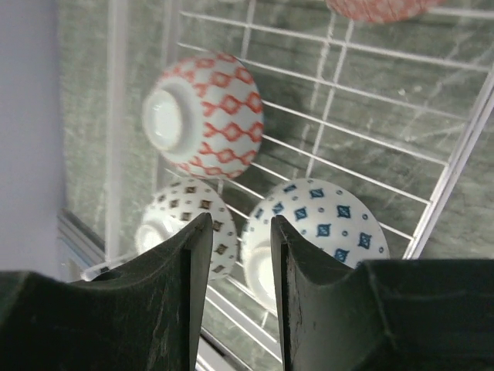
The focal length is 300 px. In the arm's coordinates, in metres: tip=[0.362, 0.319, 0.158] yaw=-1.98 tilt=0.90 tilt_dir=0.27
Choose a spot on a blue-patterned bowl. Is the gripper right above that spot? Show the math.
Blue-patterned bowl: at (328, 216)
Spot straight below the gripper: (322, 187)
Offset right in the image ≈ 0.013 m
Offset up in the image ≈ -0.015 m
Image right, in the arm's axes = (cos(yaw), sin(yaw)) = (cos(-1.98), sin(-1.98)) = (-0.398, -0.917)
Image up, in the arm's axes = (-sin(yaw), cos(yaw)) = (0.917, -0.398)
Move = offset right × image right + offset up × image up = 0.013 × (-0.398, -0.917) + (-0.015) × (0.917, -0.398) = (-0.019, -0.006) m
Target = tip + move = (0.362, 0.319) + (-0.019, -0.006) = (0.343, 0.313) m
Length of the move = √((-0.019)² + (-0.006)²) = 0.01992 m
Lined up (within 0.02 m)? 0.01992 < 0.02, so yes
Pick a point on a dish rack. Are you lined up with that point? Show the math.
Dish rack: at (335, 44)
Spot straight below the gripper: (322, 187)
Offset right in the image ≈ -0.022 m, after correcting for the viewing angle (in raw pixels, the point is right of the landing spot)
Offset up in the image ≈ 0.106 m
Image right, in the arm's axes = (cos(yaw), sin(yaw)) = (cos(-1.98), sin(-1.98)) = (-0.398, -0.917)
Image up, in the arm's axes = (-sin(yaw), cos(yaw)) = (0.917, -0.398)
Move = offset right × image right + offset up × image up = -0.022 × (-0.398, -0.917) + 0.106 × (0.917, -0.398) = (0.106, -0.022) m
Target = tip + move = (0.362, 0.319) + (0.106, -0.022) = (0.468, 0.297) m
Length of the move = √(0.106² + (-0.022)²) = 0.108 m
Lined up (within 0.02 m)? 0.108 ≥ 0.02, so no
